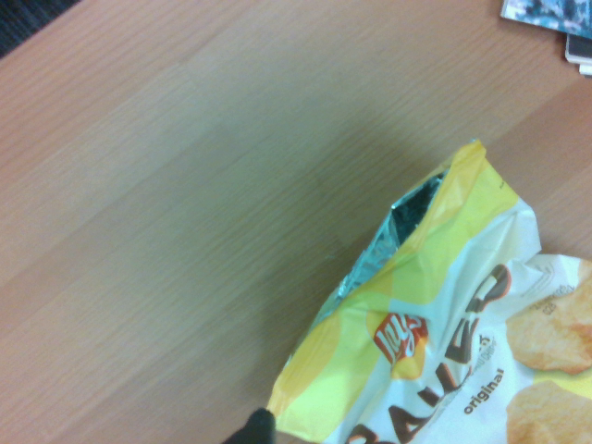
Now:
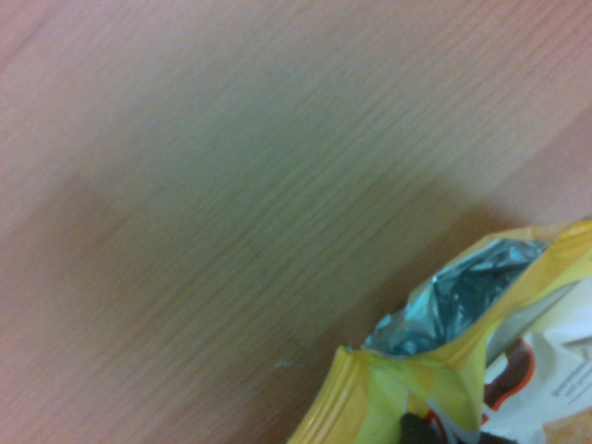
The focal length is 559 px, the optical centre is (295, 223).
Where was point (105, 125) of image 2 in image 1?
[240, 96]
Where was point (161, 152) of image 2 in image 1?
[270, 115]
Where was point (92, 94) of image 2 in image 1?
[234, 77]
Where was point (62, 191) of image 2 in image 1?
[210, 133]
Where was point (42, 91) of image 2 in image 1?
[206, 73]
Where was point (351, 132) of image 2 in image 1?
[387, 113]
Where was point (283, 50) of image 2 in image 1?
[349, 60]
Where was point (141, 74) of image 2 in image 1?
[264, 68]
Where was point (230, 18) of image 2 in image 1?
[320, 39]
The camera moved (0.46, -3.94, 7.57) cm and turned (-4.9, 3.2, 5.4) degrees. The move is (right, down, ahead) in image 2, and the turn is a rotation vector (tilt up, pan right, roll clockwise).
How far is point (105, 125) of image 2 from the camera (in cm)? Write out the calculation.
Same point in image 1: (240, 96)
Lens distortion: small
Without the rotation = (240, 96) rotated by (4.9, -3.2, -5.4) degrees = (192, 51)
Shift in x = 192 - 105 = 87 px
Pixels from centre = 192 - 295 = -103 px
Depth = (focal length · move right - pixels from centre · move ahead) / shift = (559 · 0.46 - (-103) · 7.57) / 87 = (257.14 - (-779.71)) / 87 = 1036.85 / 87 = 11.9 cm
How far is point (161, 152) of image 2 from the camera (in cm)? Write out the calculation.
Same point in image 1: (270, 115)
Lens distortion: small
Without the rotation = (270, 115) rotated by (4.9, -3.2, -5.4) degrees = (225, 68)
Shift in y = 68 - 152 = -84 px
Pixels from centre = 68 - 223 = -155 px
Depth = (focal length · move down - pixels from centre · move ahead) / shift = (559 · (-3.94) - (-155) · 7.57) / (-84) = (-2202.46 - (-1173.35)) / (-84) = -1029.11 / (-84) = 12.3 cm
